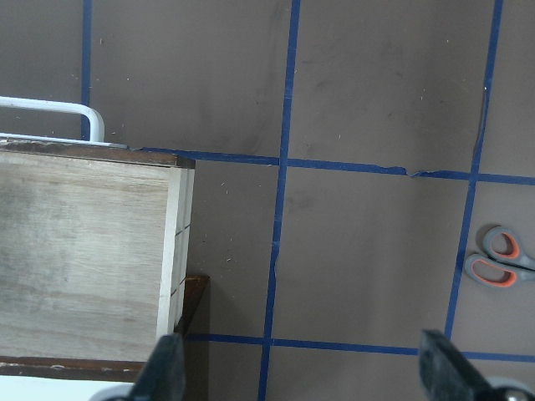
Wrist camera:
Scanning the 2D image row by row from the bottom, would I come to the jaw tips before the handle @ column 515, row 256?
yes
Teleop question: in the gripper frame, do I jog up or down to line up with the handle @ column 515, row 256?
down
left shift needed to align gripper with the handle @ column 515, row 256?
no
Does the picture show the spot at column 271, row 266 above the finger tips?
yes
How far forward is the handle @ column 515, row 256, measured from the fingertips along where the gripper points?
33.0 centimeters
